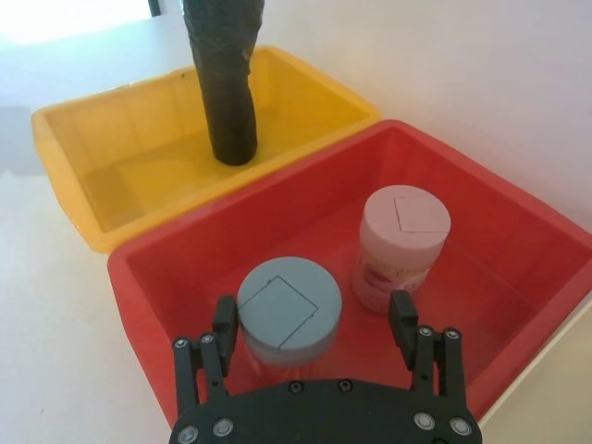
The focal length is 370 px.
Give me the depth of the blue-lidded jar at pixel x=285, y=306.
6.7 inches.

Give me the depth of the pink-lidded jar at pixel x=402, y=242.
7.8 inches.

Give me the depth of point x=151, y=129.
14.3 inches.

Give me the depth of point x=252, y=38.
11.2 inches.

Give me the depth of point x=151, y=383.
6.4 inches.

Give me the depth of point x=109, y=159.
14.0 inches.

